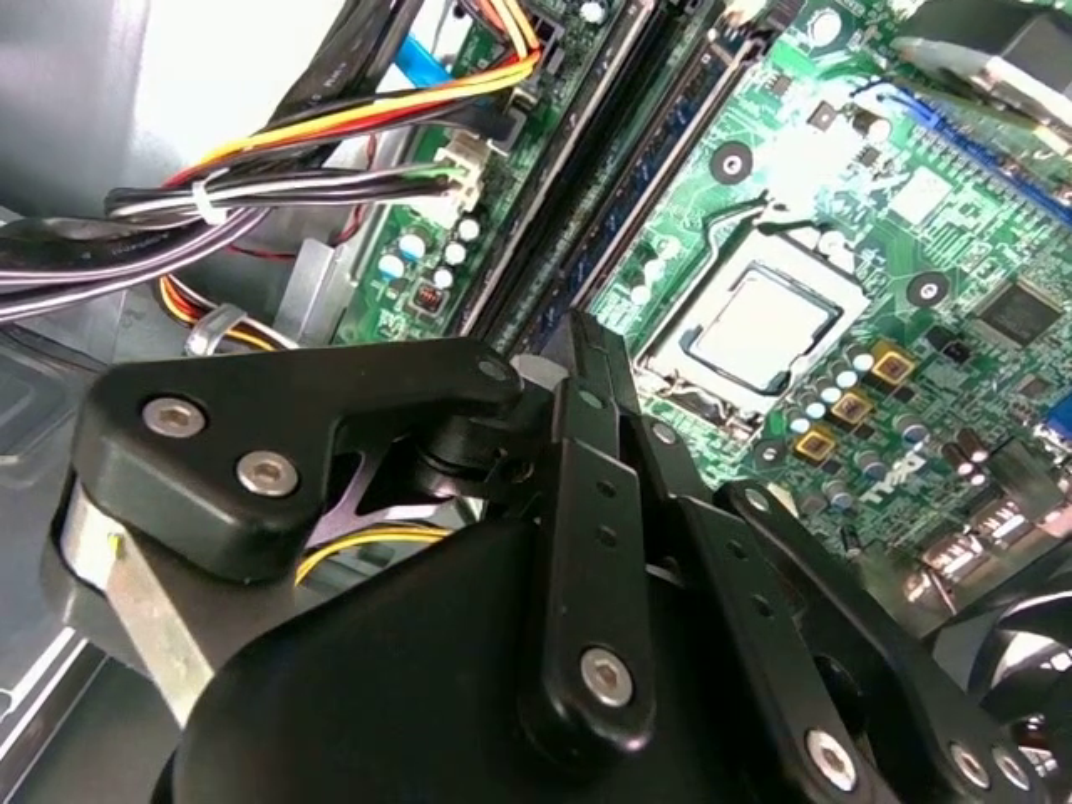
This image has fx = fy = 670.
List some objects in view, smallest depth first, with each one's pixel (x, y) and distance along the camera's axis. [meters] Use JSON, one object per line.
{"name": "blue cable", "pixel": [417, 64], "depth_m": 0.144}
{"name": "blue cable", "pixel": [923, 114], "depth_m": 0.165}
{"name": "green computer motherboard", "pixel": [851, 288], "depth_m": 0.200}

